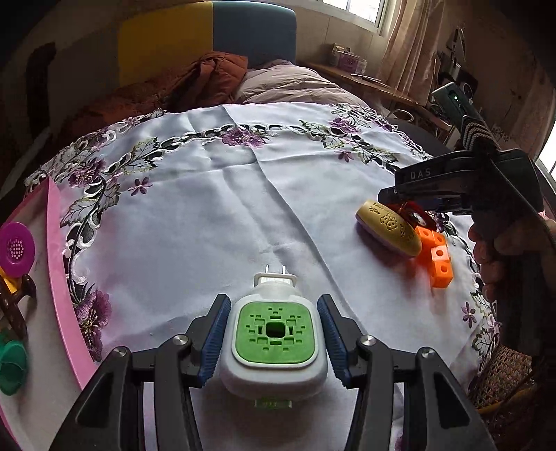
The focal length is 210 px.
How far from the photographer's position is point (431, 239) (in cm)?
17.9

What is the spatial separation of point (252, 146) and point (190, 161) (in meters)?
0.08

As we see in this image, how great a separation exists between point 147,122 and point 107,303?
315 millimetres

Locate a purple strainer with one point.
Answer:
[16,248]

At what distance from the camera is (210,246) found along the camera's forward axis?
16.4 centimetres

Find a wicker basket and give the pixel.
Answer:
(504, 378)

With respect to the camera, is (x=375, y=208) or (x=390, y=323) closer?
(x=390, y=323)

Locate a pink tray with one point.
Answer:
[56, 264]

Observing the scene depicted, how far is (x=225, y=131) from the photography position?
0.907ft

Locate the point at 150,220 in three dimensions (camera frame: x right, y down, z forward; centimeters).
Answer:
(-11.1, -2.0, 16.9)

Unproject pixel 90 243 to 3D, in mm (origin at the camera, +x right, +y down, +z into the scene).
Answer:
(-178, 1, 152)

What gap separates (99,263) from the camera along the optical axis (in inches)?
5.54

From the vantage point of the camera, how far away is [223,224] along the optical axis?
0.18 meters

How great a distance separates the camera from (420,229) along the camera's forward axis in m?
0.19

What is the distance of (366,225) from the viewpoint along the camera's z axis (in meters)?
0.19

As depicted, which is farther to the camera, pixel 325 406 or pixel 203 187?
pixel 203 187

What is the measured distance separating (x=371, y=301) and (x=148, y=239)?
19.1 centimetres

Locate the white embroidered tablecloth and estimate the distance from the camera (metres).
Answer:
(215,208), 0.188 metres

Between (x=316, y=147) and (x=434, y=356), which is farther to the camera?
(x=316, y=147)

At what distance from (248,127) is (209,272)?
24.3 cm

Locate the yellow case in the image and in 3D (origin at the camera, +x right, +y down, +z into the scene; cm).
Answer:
(389, 226), at (10.6, -1.5, 17.5)

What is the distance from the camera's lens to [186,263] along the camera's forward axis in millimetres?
151
